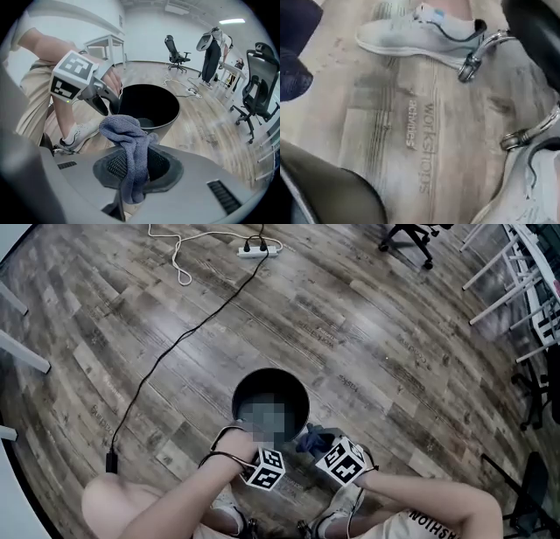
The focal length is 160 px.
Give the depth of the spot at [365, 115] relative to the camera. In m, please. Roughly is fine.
About 0.33m.
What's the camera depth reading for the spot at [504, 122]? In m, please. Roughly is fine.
The camera is 0.39m from the spot at [504, 122].
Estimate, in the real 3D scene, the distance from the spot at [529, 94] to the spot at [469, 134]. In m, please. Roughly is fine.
About 0.26m apart.
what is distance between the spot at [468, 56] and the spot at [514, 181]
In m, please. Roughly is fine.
The distance is about 0.29m.
